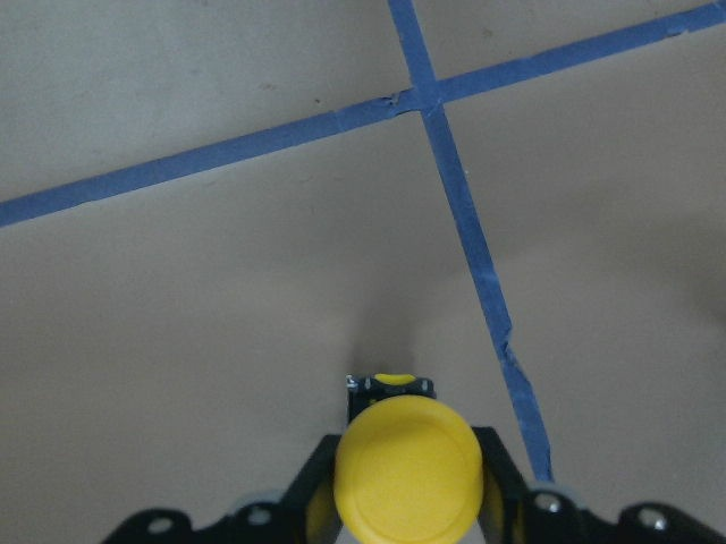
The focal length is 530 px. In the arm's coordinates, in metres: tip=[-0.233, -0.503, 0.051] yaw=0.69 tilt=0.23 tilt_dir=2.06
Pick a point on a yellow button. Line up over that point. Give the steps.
Yellow button: at (410, 481)
Where the gripper would land: (404, 461)
Gap right in the picture ≈ -0.001 m
Gap up in the picture ≈ 0.001 m
Picture right, in the arm's axes = (cos(yaw), sin(yaw)) = (cos(0.69), sin(0.69)) = (0.771, 0.637)
Picture up, in the arm's axes = (-sin(yaw), cos(yaw)) = (-0.637, 0.771)
Move = gap right · picture right + gap up · picture up = -0.001 · (0.771, 0.637) + 0.001 · (-0.637, 0.771) = (-0.001, 0.000) m
Goal = tip + move = (-0.233, -0.503) + (-0.001, 0.000) = (-0.234, -0.503) m
Distance to move = √((-0.001)² + 0.000²) = 0.001 m
Lined up already (within 0.02 m)? 0.001 < 0.02, so yes
